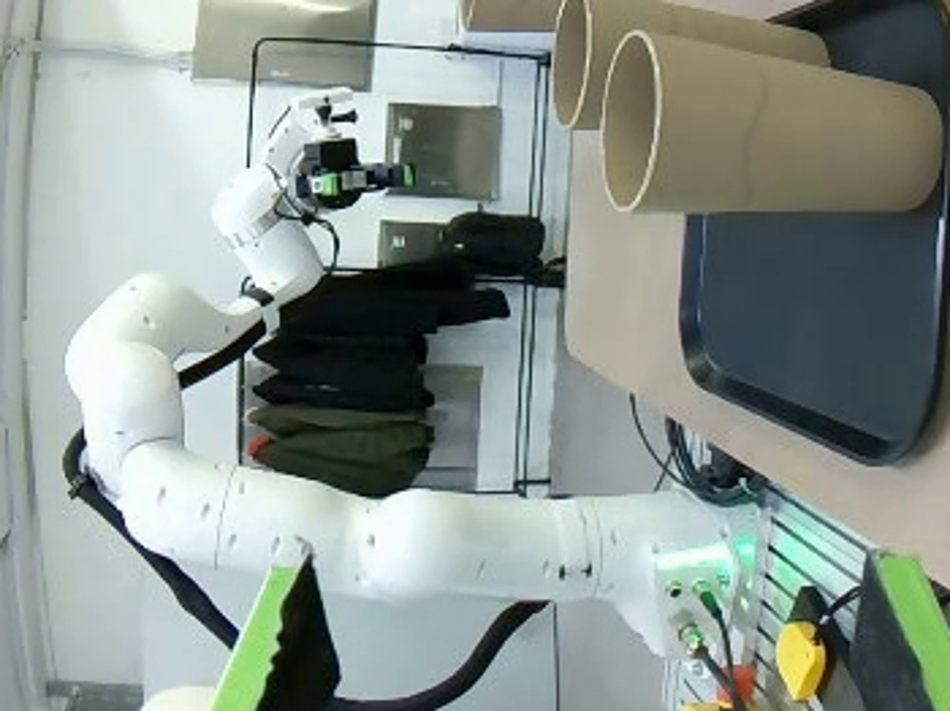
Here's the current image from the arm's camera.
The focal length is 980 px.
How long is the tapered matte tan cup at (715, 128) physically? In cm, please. 17.0 centimetres
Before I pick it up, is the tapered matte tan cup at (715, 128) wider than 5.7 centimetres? Yes
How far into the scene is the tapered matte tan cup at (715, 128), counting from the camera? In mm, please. 421 millimetres
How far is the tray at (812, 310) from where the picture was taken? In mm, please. 601 millimetres
